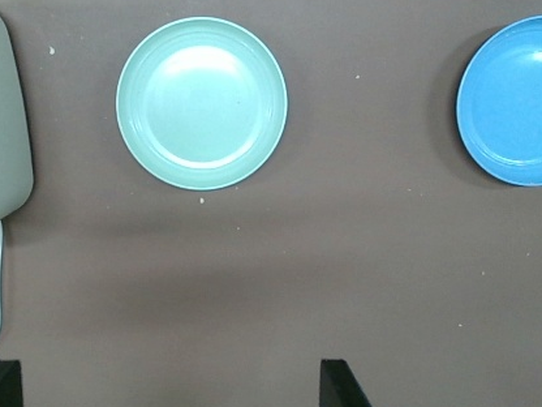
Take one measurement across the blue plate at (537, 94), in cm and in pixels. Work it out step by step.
Physical size ≈ 19.8 cm
Edge pixels: (536, 16), (536, 184)
Apparent size = 184 − 16 = 168 px
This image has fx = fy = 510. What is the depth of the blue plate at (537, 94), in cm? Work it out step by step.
Depth = focal length × physical size ÷ apparent size = 510 × 19.8 ÷ 168 = 60.1 cm
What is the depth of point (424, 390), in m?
0.678
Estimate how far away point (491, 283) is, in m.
0.651
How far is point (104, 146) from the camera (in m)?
0.620
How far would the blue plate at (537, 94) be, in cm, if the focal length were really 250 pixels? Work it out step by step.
Depth = focal length × physical size ÷ apparent size = 250 × 19.8 ÷ 168 = 29.5 cm
